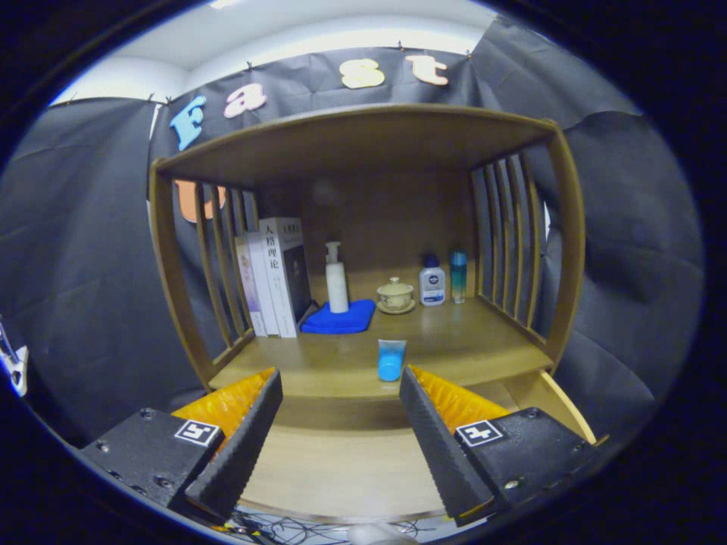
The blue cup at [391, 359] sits 12 inches from the camera.
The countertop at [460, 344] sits 15 inches from the camera.
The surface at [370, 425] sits 13 inches from the camera.
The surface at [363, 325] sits 18 inches from the camera.
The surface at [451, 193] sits 21 inches from the camera.
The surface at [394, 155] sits 15 inches from the camera.
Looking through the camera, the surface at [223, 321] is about 15 inches away.
